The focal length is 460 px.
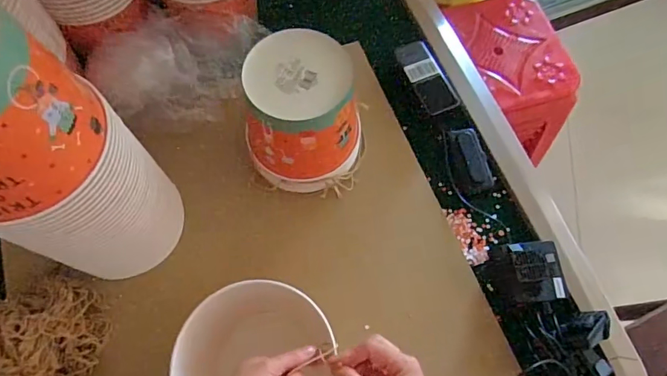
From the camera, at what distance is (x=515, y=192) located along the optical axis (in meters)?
0.664

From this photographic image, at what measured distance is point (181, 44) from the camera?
26.27 inches

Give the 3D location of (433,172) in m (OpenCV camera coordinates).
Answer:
(0.151, -0.023, 0.687)

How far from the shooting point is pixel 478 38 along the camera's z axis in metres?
1.001

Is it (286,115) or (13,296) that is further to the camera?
(13,296)

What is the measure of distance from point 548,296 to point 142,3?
68.1cm

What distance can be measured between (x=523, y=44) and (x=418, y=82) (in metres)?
0.412

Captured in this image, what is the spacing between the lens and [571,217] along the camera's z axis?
4.996ft

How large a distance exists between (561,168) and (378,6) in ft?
3.528

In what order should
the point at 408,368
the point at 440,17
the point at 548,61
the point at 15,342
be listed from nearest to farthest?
the point at 408,368 < the point at 15,342 < the point at 440,17 < the point at 548,61

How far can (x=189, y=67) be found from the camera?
0.671m

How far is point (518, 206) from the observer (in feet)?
2.153

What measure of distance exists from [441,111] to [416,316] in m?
0.304

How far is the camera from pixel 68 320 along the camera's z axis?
554mm

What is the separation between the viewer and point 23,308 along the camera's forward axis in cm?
54.7

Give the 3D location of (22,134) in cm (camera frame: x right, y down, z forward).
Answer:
(-22.6, -3.9, 33.1)

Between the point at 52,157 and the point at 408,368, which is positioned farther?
the point at 408,368

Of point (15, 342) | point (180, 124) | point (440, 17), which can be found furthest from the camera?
point (440, 17)

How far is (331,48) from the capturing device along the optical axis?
554 millimetres

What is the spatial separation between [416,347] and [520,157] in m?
0.320

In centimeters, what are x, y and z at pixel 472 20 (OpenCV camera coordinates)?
(31.1, -37.4, 101.4)

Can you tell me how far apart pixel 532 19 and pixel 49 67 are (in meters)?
0.990

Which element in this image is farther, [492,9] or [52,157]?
[492,9]
